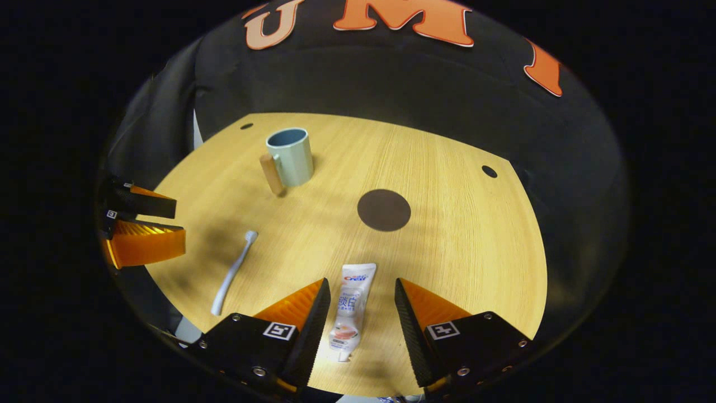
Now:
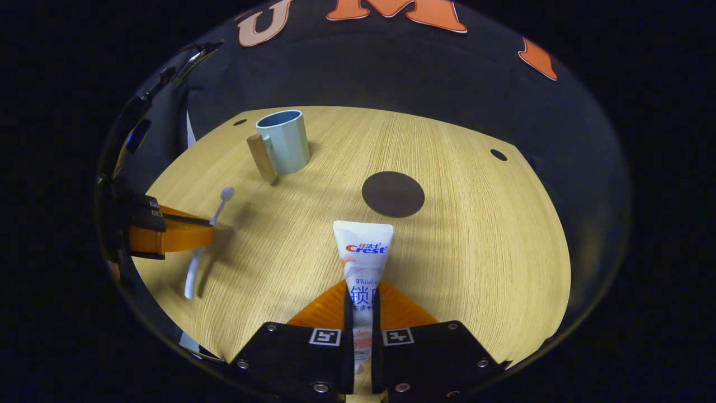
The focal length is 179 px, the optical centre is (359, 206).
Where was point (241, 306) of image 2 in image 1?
[254, 300]
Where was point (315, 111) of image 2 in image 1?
[319, 121]
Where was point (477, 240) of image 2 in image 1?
[453, 254]
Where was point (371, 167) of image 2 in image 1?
[366, 183]
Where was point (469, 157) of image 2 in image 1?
[458, 175]
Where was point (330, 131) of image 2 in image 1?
[332, 144]
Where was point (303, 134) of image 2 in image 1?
[308, 151]
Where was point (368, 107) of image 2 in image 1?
[369, 118]
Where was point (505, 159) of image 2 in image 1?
[495, 175]
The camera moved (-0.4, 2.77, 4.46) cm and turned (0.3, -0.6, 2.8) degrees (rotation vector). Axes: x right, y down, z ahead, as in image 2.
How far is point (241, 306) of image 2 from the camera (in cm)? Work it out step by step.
Same point in image 1: (254, 300)
Lens distortion: too large to triangulate
Estimated depth: about 13.4 cm
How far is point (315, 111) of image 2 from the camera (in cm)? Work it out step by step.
Same point in image 1: (319, 121)
Lens distortion: too large to triangulate
Estimated depth: about 47.7 cm
